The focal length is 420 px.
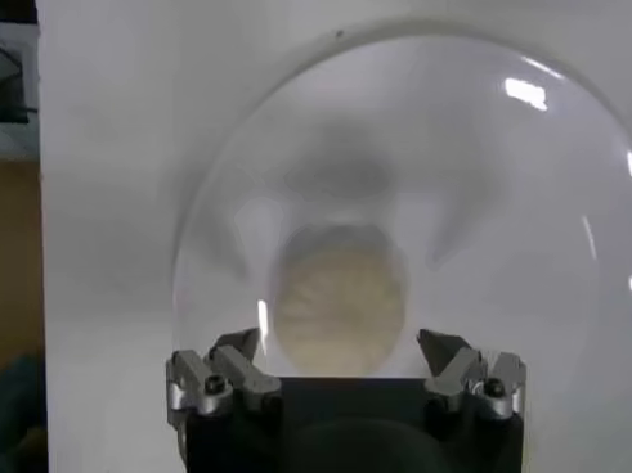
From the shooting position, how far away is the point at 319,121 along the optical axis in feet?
0.844

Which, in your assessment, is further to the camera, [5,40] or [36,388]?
[36,388]

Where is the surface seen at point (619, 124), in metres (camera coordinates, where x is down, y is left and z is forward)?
(-0.078, -0.209, 0.286)

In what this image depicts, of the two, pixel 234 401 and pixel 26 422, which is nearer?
pixel 234 401

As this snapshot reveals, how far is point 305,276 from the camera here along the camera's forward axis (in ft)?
0.800

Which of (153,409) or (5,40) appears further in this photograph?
(5,40)

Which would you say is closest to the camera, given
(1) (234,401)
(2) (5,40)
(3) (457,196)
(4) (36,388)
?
(1) (234,401)

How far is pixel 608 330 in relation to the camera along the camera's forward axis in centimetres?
29.1

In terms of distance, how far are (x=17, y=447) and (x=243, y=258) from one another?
0.753m

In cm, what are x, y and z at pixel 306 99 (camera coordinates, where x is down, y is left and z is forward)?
(-8.2, 0.5, 25.1)

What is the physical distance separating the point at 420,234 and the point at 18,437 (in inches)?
32.43

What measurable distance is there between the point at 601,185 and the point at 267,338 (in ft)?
0.791

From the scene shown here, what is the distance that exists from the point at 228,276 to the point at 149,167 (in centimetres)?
8.6

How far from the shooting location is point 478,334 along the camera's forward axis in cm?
28.7

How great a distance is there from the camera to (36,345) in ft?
3.278

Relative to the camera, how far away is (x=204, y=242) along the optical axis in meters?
0.254

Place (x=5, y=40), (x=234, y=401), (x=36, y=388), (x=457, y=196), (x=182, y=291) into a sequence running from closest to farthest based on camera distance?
1. (x=234, y=401)
2. (x=182, y=291)
3. (x=457, y=196)
4. (x=5, y=40)
5. (x=36, y=388)

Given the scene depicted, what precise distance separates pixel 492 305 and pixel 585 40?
189 mm

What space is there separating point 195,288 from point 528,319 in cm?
22.4

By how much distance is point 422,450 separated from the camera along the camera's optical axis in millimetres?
124

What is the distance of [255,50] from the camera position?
10.57 inches

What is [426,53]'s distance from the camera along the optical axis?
25.3 cm

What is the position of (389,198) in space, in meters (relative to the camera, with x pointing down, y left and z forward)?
(-0.025, -0.048, 0.274)
